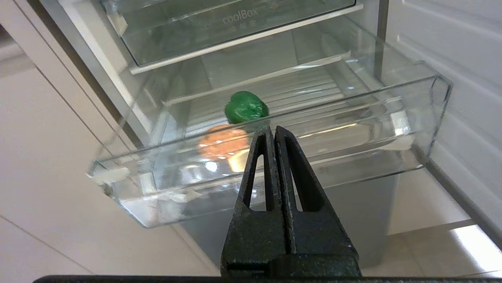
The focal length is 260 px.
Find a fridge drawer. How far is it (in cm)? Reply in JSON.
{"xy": [358, 102], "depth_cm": 30.4}
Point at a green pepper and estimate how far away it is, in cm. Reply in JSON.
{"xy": [246, 108], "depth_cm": 48.0}
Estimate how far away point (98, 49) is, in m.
0.476
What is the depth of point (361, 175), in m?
0.382
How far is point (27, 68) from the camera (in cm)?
49.8
